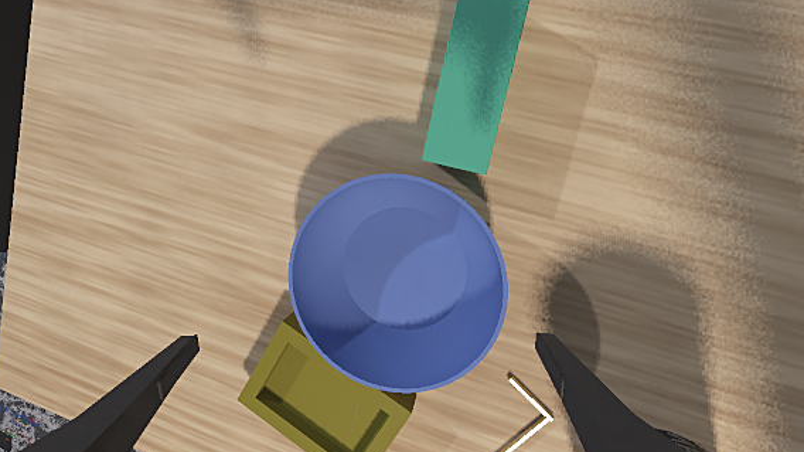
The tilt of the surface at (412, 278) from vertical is 90°.
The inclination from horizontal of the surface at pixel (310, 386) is 0°.
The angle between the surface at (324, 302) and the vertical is 38°.
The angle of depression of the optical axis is 74°.
